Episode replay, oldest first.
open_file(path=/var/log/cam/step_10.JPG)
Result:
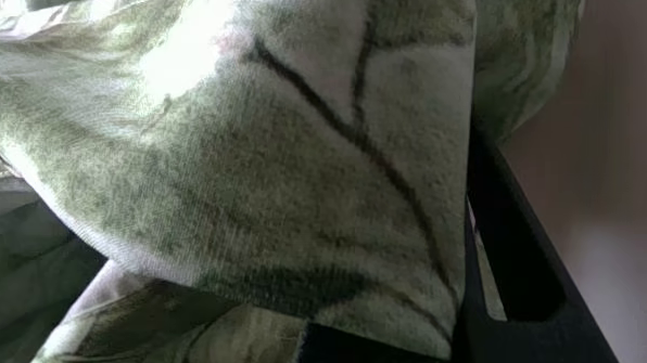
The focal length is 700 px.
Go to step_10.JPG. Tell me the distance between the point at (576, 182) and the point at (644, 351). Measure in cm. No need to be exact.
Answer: 6cm.
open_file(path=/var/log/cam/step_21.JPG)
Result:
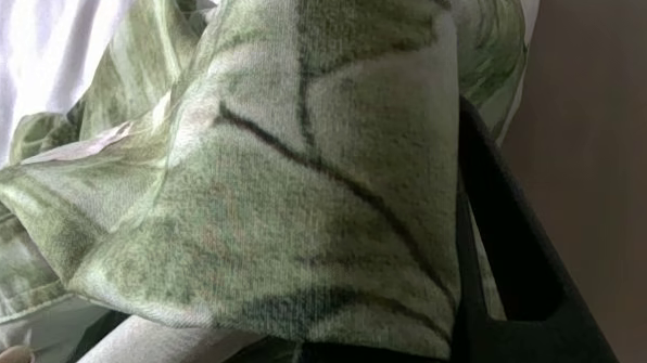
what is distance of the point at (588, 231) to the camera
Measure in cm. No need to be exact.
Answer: 24cm.
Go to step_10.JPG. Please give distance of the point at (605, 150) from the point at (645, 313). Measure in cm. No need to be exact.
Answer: 5cm.
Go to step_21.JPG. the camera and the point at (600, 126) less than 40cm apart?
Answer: Yep.
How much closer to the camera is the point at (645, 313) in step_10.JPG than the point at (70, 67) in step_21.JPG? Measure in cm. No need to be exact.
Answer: 16cm.
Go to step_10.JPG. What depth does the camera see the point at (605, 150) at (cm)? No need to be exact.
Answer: 20cm.
